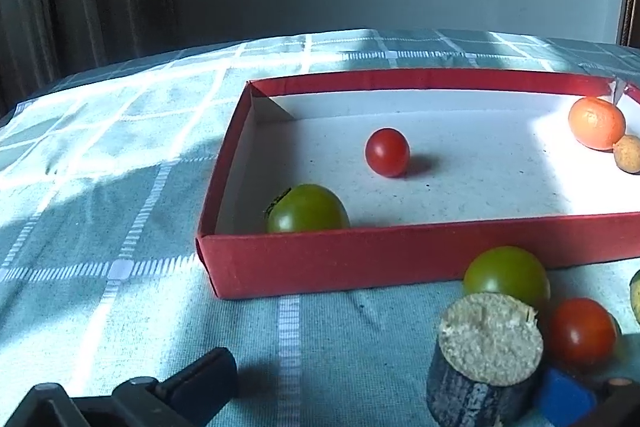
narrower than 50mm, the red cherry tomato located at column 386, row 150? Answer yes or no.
Yes.
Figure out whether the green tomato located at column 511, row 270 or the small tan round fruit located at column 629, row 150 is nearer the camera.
The green tomato.
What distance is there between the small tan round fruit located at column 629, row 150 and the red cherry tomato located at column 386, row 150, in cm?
16.7cm.
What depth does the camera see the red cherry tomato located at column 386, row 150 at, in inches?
9.4in.
